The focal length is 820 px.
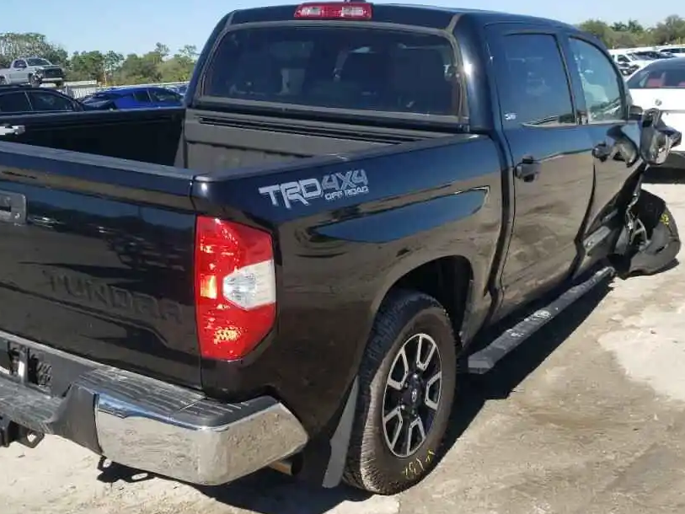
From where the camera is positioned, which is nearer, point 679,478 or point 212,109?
point 679,478

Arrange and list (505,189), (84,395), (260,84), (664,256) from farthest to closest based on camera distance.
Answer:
(664,256) → (260,84) → (505,189) → (84,395)

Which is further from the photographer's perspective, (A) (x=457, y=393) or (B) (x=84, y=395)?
(A) (x=457, y=393)

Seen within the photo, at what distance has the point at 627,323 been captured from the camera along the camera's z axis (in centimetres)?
598

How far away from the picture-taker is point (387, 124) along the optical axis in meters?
4.13

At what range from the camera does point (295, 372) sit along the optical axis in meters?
2.76

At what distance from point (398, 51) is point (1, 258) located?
2.22 m

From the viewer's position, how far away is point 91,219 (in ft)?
8.81

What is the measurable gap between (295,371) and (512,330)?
201 centimetres

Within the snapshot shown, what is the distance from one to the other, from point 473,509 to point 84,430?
5.69ft

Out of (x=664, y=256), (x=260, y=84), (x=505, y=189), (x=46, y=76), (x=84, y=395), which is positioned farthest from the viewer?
(x=46, y=76)

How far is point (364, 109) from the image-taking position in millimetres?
4220

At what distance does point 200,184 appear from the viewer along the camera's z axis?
8.02 ft

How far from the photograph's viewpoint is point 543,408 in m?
4.61

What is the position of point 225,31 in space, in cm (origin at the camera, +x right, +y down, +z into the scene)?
(-70, -135, 493)

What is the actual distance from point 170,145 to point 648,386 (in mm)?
3171

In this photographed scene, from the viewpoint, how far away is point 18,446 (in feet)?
13.3

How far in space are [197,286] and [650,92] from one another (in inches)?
379

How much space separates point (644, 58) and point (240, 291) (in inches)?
1476

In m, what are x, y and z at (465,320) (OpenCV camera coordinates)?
(0.58, 0.30, 3.92)

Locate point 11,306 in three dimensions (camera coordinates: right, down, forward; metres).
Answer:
(-1.27, 0.19, 3.07)

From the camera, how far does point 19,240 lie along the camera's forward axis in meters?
2.92
